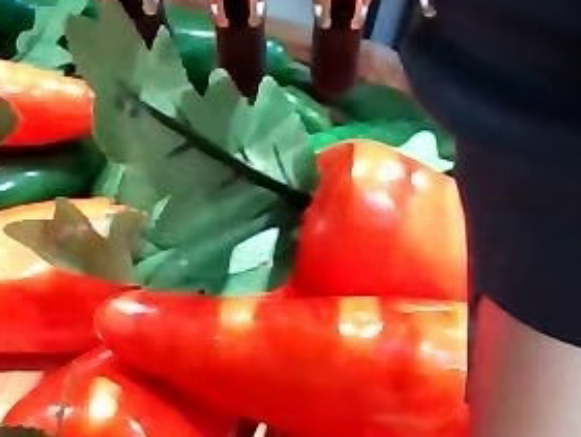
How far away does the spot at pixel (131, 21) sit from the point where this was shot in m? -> 0.141m
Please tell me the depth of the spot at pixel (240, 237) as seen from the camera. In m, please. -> 0.149m
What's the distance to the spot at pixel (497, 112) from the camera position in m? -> 0.058m
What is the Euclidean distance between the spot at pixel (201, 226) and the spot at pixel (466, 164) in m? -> 0.094m
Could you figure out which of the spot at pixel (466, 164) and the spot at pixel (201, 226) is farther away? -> the spot at pixel (201, 226)
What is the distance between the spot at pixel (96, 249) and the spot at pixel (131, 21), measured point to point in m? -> 0.055m
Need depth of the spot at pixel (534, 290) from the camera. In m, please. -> 0.068m
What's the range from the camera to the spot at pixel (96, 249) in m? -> 0.157m
